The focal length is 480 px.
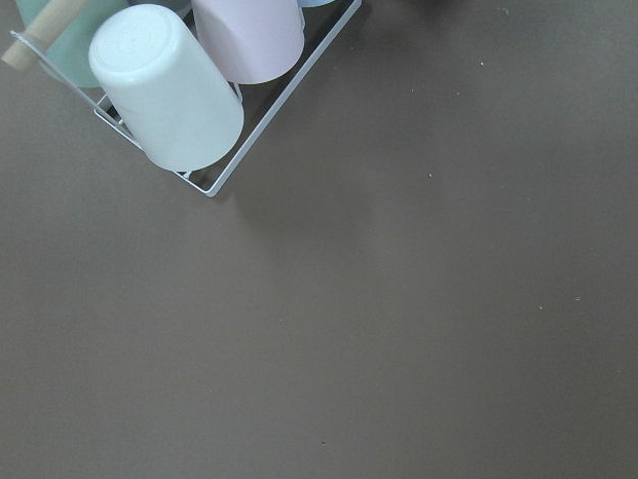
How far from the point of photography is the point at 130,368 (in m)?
0.39

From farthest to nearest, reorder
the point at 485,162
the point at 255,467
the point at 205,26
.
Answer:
1. the point at 485,162
2. the point at 255,467
3. the point at 205,26

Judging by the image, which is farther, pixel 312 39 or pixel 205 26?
pixel 312 39

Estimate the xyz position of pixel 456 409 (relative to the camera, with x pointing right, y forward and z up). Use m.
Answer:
(0.107, 0.372, -0.133)

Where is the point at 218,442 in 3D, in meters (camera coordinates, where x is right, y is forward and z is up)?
(-0.080, 0.379, -0.161)

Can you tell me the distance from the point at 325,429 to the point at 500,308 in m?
0.17

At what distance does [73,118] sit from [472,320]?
0.39 metres

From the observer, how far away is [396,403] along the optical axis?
375 millimetres

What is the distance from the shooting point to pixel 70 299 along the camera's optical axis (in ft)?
1.33

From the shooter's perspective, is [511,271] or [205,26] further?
[511,271]

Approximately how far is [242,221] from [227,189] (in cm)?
3.2

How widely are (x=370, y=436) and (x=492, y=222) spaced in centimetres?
19.8

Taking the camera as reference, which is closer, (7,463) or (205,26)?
(205,26)

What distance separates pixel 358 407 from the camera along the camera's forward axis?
0.38 meters

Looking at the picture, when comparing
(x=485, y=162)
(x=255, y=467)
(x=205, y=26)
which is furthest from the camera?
(x=485, y=162)

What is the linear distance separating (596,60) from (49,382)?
0.54 meters

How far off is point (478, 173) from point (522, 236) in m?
0.06

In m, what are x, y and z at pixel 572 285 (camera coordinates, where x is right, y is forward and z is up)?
(0.203, 0.382, -0.037)

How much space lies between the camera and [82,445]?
384 millimetres

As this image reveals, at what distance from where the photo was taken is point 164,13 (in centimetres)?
26.5

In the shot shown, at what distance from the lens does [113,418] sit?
0.39 metres

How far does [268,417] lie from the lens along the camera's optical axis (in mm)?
379

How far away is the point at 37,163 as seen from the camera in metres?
0.43
